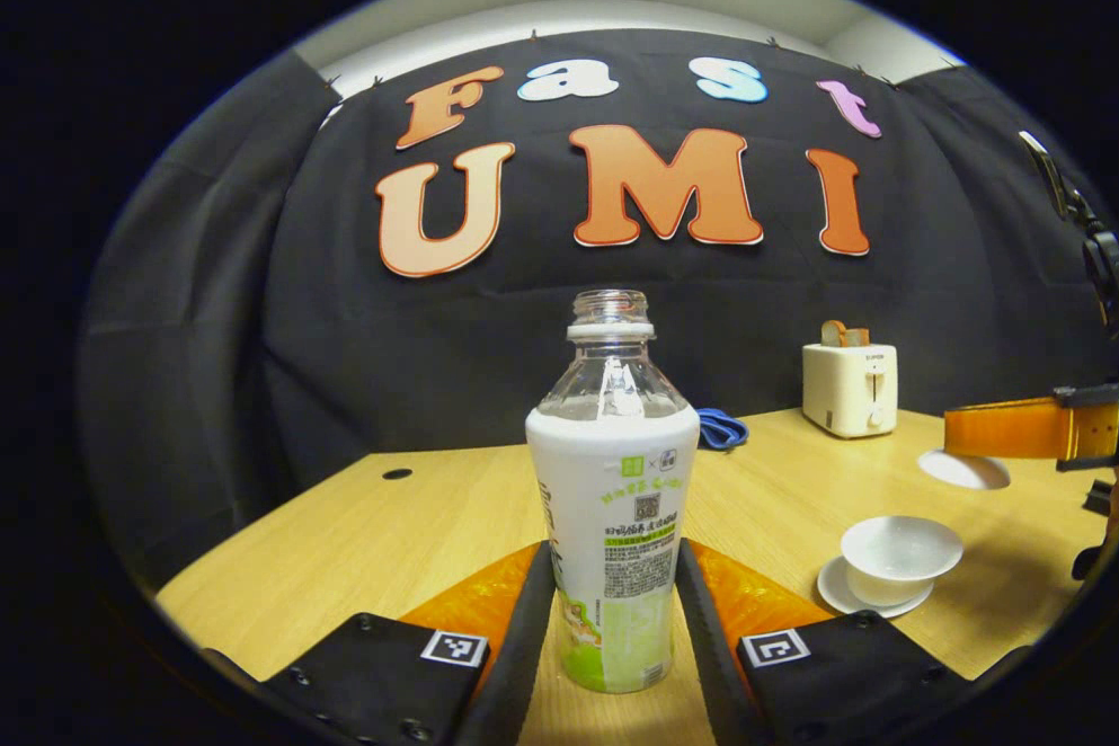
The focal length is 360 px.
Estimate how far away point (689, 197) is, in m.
0.560
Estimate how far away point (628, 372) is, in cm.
10.8
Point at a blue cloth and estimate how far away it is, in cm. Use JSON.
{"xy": [726, 432], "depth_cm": 51.2}
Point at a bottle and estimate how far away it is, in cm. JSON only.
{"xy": [610, 426], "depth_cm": 9.5}
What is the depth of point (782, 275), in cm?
61.8
